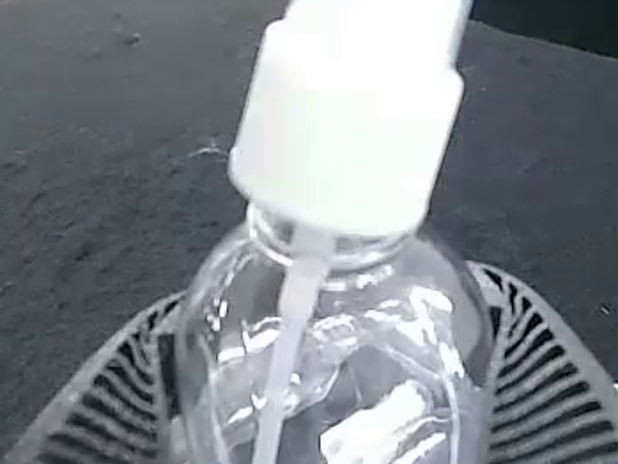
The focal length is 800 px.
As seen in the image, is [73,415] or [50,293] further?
[50,293]

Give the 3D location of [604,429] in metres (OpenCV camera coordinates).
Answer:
(0.035, 0.023, 0.094)

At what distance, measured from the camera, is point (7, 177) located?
1.434 ft

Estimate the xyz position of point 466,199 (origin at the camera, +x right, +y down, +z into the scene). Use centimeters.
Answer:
(7.3, -1.5, 36.8)

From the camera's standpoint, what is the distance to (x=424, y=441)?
0.362ft

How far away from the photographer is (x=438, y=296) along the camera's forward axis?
11.1 centimetres

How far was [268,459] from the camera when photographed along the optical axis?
10.9 centimetres

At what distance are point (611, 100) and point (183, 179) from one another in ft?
0.748

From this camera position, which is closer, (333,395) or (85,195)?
(333,395)

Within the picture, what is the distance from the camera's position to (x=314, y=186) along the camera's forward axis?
0.313 ft

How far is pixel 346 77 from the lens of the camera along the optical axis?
0.091 metres

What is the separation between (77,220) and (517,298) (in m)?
0.321

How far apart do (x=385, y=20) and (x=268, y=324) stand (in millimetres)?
43

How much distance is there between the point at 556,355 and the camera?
0.106 metres

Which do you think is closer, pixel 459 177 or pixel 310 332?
pixel 310 332

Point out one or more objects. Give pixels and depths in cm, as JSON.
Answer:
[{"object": "bottle", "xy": [340, 424], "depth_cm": 10.9}]

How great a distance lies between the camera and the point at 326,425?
0.356ft

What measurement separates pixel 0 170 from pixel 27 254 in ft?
0.257
